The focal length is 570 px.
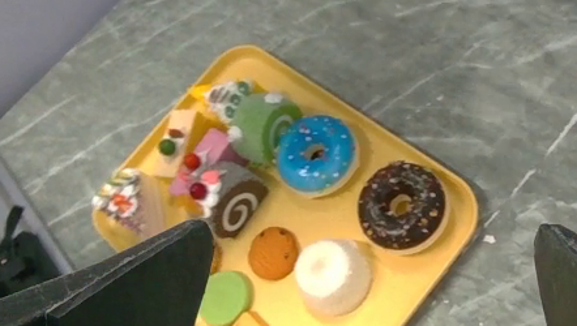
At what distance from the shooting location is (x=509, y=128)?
1.371 ft

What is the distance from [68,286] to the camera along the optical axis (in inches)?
4.21

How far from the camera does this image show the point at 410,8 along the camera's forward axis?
0.51 m

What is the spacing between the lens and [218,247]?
0.49 meters

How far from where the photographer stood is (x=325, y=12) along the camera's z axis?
55.1 cm

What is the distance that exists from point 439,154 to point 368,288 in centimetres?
11.8

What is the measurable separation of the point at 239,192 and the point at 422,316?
0.565ft

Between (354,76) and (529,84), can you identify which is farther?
(354,76)

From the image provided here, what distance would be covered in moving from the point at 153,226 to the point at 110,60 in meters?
0.24

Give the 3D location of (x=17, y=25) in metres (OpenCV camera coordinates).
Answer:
(-0.289, -0.150, 0.678)

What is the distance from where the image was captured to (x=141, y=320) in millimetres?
119

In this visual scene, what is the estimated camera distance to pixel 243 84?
1.644 feet

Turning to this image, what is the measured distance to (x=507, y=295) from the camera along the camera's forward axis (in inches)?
14.57

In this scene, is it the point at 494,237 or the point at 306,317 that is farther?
the point at 306,317

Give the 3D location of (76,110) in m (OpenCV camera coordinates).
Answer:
(-0.219, -0.056, 0.649)

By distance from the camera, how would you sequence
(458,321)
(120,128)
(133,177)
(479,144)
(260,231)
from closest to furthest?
(458,321)
(479,144)
(260,231)
(133,177)
(120,128)
